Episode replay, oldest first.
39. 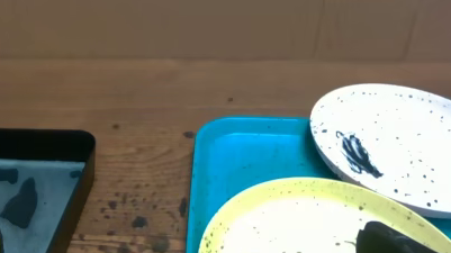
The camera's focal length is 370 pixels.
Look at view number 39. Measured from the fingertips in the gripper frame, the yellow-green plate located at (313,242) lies 104 millimeters right, 144 millimeters down and 137 millimeters forward.
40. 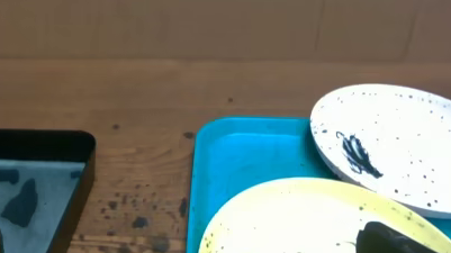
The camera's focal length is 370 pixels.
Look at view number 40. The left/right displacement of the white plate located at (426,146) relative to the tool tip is 251 millimeters right.
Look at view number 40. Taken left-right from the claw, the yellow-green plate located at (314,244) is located 104 millimeters right.
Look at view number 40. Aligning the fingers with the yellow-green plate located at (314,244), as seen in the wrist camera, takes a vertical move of 144 millimeters down.
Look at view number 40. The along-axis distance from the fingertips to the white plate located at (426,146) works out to 243 millimeters.
